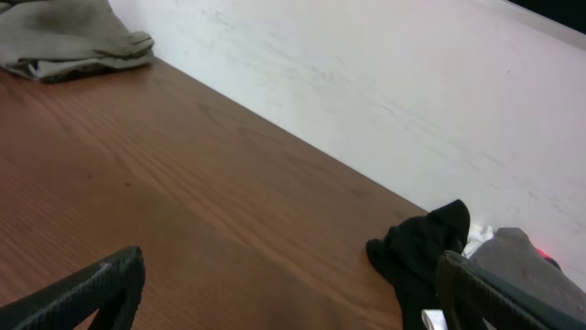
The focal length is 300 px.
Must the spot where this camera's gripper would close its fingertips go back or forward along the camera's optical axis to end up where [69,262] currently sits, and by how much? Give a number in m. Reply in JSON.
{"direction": "forward", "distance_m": 0.144}

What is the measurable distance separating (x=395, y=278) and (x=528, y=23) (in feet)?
1.447

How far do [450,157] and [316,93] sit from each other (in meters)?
0.285

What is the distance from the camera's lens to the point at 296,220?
0.406 metres

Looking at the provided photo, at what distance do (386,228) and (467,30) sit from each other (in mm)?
351

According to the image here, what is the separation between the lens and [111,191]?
12.49 inches

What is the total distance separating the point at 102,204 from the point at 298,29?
0.455 meters

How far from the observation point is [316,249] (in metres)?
0.375

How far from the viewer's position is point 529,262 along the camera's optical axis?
43.1cm

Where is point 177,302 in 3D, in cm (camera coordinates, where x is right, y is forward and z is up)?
(-9.6, 24.9, -11.7)

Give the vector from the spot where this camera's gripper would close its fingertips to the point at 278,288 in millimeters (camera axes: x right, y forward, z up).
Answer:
(-12, 208, -92)

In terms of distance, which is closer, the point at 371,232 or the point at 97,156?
the point at 97,156

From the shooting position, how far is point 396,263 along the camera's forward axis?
1.279 ft

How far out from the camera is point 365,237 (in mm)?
441

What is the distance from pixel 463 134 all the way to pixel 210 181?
451 millimetres

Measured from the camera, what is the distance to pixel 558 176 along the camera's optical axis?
1.669ft

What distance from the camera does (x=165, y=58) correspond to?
0.693 meters

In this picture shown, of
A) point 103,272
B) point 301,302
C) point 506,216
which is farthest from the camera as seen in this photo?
point 506,216

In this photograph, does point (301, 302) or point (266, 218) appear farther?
point (266, 218)

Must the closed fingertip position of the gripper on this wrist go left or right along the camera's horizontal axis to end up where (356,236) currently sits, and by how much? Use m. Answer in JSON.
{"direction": "right", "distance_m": 0.097}

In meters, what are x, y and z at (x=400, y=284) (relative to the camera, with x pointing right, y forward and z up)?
(0.137, 0.368, -0.150)

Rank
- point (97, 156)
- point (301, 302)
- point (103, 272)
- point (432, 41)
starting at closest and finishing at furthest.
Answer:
point (103, 272)
point (301, 302)
point (97, 156)
point (432, 41)

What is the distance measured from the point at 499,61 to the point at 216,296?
0.546 meters

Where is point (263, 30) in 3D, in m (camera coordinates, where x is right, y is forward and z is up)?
(-0.054, 0.595, 0.267)

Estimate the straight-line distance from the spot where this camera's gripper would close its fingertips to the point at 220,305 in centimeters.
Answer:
20.0

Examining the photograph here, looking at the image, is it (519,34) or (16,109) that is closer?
(16,109)

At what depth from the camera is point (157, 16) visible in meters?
0.663
